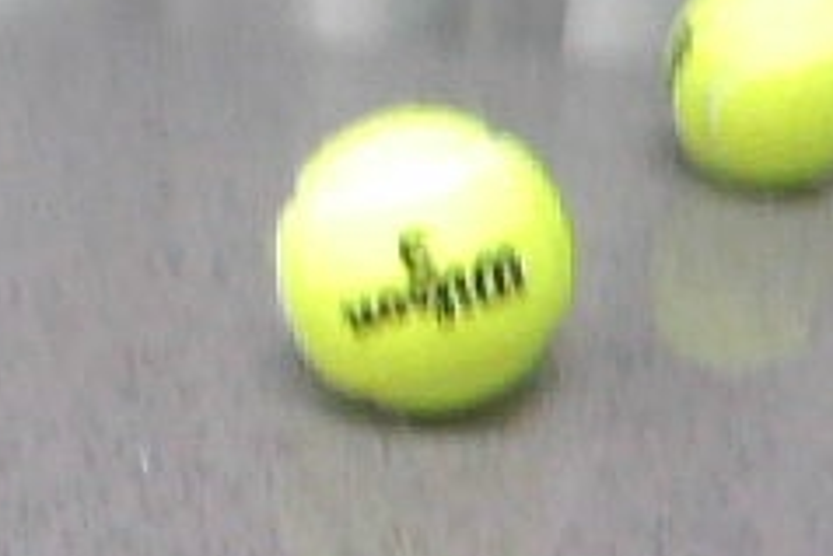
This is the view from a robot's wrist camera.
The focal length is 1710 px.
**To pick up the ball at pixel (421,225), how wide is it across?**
6.5 centimetres

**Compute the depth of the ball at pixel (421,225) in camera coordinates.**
36.3 centimetres

